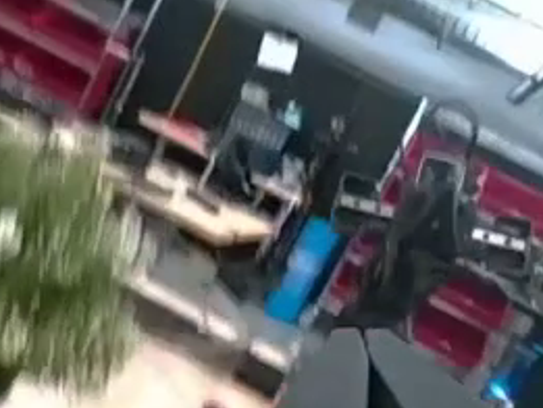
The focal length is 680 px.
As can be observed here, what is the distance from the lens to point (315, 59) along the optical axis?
16.239ft

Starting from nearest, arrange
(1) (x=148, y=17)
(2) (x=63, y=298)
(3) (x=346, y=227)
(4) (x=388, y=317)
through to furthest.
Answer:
(2) (x=63, y=298), (3) (x=346, y=227), (4) (x=388, y=317), (1) (x=148, y=17)

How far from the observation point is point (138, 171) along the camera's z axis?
232.7 centimetres

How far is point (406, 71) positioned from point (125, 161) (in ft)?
9.88

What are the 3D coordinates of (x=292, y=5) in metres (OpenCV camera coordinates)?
(0.160, -1.432, 4.977)

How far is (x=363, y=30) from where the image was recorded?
4899 mm

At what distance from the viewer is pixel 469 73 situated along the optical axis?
15.732 ft

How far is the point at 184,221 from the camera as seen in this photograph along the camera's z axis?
6.932ft

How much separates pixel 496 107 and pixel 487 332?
1603 millimetres

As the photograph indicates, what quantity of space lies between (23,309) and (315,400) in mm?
298

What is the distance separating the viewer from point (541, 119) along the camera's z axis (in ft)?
15.38

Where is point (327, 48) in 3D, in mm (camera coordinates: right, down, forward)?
(415, -1114, 4940)

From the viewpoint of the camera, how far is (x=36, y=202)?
1.177 feet

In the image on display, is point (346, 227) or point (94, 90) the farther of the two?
point (94, 90)

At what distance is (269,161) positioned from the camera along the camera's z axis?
5.01m

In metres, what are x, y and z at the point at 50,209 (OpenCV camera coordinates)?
(-0.117, 0.003, 0.365)

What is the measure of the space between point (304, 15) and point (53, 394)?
15.351 feet

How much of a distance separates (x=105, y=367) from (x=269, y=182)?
15.059 feet

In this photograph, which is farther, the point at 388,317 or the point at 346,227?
the point at 388,317

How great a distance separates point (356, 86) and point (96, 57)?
1.94m

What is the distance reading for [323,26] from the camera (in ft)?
16.23

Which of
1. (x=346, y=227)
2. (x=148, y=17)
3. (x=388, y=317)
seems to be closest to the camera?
(x=346, y=227)

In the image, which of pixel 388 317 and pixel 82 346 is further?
pixel 388 317
